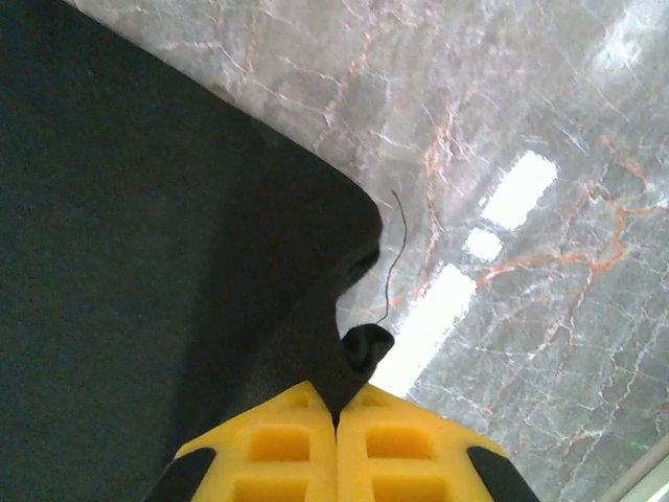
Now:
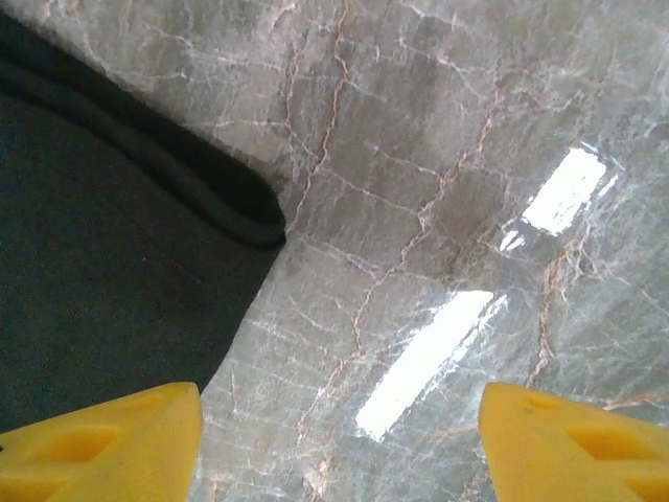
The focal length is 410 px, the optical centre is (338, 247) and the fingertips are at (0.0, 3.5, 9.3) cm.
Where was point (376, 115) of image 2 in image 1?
[284, 34]
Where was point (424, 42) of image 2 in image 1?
out of view
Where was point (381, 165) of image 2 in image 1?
[292, 74]
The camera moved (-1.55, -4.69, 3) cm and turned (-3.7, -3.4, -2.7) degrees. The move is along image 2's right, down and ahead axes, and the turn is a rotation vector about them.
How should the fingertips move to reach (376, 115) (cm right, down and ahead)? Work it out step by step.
In image 1: (284, 34)
Lens distortion: small
With the camera's turn undone = (284, 34) rotated by (3.7, 3.4, 2.7) degrees = (318, -1)
Shift in y = -1 - 115 = -116 px
Pixels from centre = -1 - 247 = -248 px
Depth = (focal length * move down - pixels from centre * move ahead) / shift = (410 * (-4.69) - (-248) * 3) / (-116) = (-1922.9 - (-744)) / (-116) = -1178.9 / (-116) = 10.2 cm
Right of the camera = (x - centre x) * depth / focal length = (376 - 338) * 10.2 / 410 = 0.9 cm
Down from the camera = (y - centre y) * depth / focal length = (115 - 247) * 10.2 / 410 = -3.3 cm
Offset = (right, down, depth) - fingertips = (0.9, -3.3, 10.2) - (0.0, 3.5, 9.3) = (0.9, -6.8, 0.9) cm
Would closing now pinch that exact spot? no
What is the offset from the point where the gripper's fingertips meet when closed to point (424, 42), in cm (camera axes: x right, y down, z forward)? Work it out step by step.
In image 1: out of view, so can't triangulate
Depth ~ 9.2 cm
Right of the camera = (x - centre x) * depth / focal length = (424 - 338) * 9.2 / 410 = 1.9 cm
Down from the camera = (y - centre y) * depth / focal length = (42 - 247) * 9.2 / 410 = -4.6 cm
Offset = (right, down, depth) - fingertips = (1.9, -4.6, 9.2) - (0.0, 3.5, 9.3) = (1.9, -8.1, -0.1) cm
Would closing now pinch that exact spot? no
